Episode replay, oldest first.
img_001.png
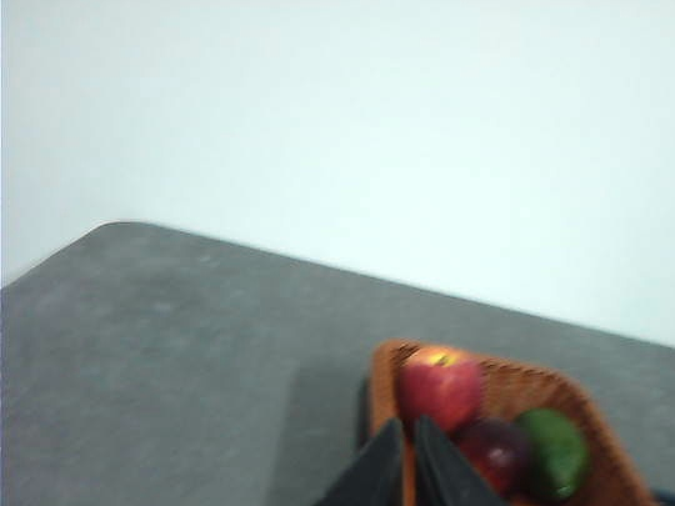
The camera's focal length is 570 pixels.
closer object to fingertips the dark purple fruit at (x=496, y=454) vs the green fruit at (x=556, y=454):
the dark purple fruit
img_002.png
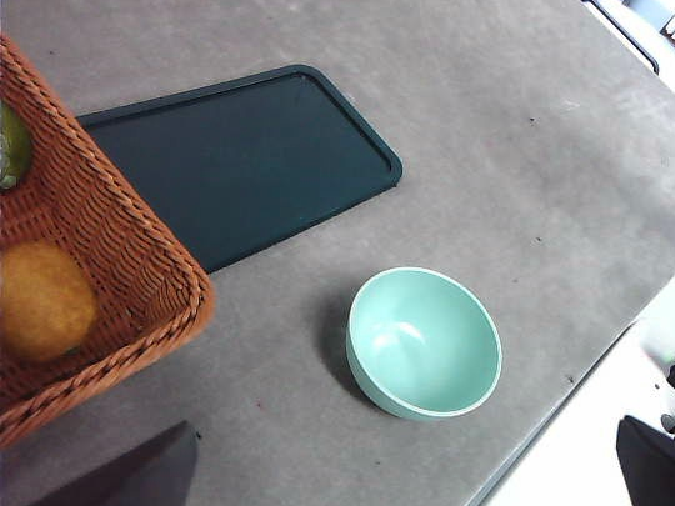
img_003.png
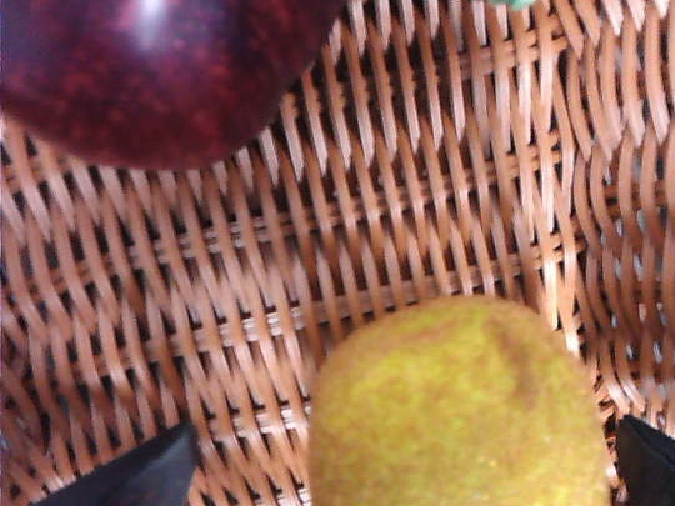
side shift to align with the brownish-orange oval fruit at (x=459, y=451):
right 0.7 centimeters
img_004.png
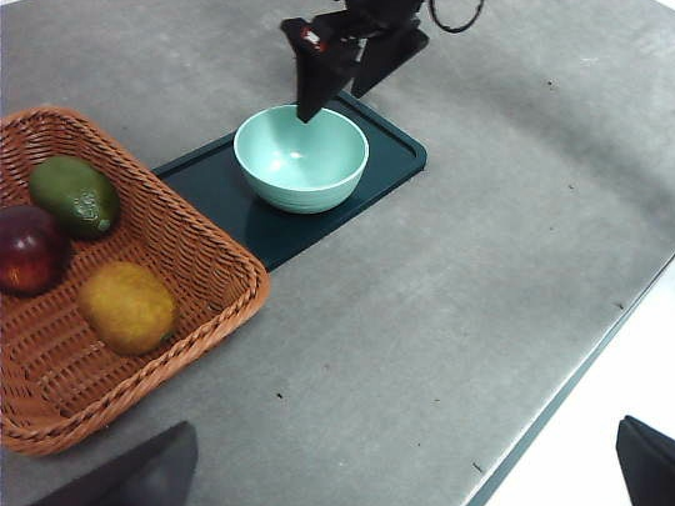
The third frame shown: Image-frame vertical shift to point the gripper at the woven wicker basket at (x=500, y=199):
up
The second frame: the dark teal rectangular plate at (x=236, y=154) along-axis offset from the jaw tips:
39.8 centimeters
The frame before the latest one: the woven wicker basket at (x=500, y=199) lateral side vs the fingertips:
right
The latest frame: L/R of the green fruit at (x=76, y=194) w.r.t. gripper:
left
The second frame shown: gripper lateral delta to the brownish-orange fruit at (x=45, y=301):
left 20.2 centimeters
